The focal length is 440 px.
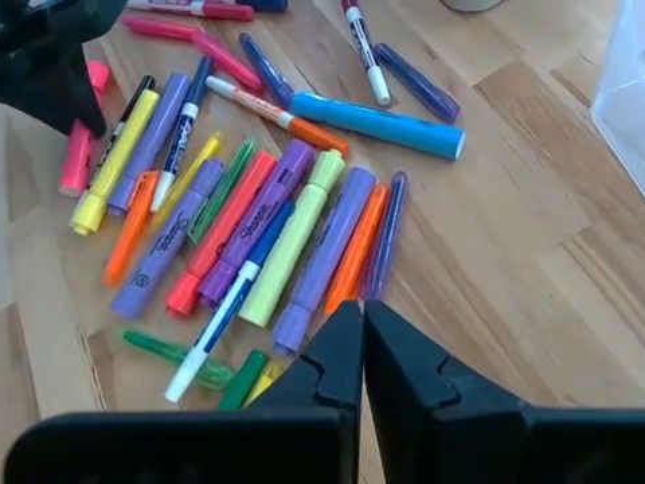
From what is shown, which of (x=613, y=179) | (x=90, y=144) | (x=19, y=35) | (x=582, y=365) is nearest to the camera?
(x=582, y=365)

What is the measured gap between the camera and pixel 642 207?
239 millimetres

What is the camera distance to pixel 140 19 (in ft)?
1.26

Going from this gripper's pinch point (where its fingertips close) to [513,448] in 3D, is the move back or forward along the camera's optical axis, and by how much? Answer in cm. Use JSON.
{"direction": "back", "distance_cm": 7.2}

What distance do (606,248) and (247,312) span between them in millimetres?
202

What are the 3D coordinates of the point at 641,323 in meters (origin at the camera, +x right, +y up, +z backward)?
(0.162, -0.041, -0.219)

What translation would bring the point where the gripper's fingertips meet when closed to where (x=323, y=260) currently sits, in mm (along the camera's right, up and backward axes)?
(-10, 8, -146)

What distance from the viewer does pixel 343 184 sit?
28.6cm

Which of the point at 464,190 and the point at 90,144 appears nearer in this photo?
the point at 464,190

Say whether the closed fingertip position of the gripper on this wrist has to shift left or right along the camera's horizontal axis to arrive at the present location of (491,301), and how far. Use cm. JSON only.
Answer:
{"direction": "right", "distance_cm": 8.2}

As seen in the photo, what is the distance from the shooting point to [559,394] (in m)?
0.22

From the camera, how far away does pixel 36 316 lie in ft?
1.00

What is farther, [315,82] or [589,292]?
[315,82]

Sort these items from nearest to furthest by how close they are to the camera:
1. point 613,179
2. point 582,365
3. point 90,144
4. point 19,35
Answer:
1. point 582,365
2. point 613,179
3. point 19,35
4. point 90,144

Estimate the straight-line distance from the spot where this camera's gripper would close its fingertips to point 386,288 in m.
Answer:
0.15

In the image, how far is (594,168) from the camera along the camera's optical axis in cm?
25.3

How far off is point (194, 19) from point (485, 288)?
0.33m

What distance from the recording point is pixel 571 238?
242mm

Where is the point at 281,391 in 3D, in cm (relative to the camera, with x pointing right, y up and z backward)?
(-0.6, -2.1, -6.2)

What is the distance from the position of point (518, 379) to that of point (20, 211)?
1.224 feet

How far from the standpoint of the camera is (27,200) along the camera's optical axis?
1.138 ft

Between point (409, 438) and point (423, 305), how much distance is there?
186mm

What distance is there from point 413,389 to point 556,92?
0.28m

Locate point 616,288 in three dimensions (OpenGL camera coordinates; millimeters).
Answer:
(155, -24, -228)

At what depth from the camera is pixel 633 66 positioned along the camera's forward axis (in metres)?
0.27

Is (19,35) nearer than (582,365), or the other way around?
(582,365)

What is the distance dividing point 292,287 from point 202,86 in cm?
18.1
